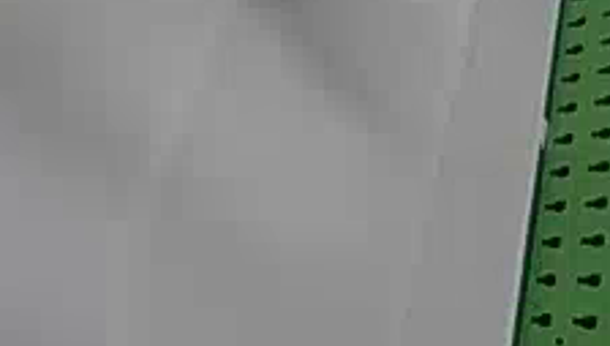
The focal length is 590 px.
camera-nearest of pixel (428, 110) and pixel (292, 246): pixel (292, 246)
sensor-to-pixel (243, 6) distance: 45 cm
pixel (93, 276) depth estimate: 34 cm
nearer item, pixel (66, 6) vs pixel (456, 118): pixel (66, 6)
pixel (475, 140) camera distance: 65 cm
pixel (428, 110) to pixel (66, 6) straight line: 36 cm
